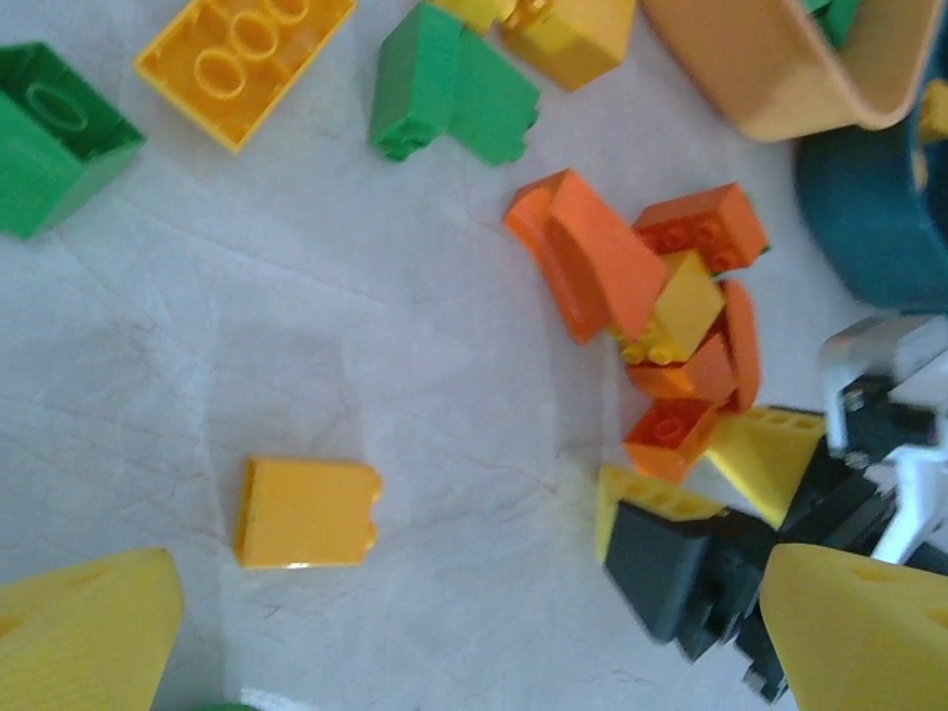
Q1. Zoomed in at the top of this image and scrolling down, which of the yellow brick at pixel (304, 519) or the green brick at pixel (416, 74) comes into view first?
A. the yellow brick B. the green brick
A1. B

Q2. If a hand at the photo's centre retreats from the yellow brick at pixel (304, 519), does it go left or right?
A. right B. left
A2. A

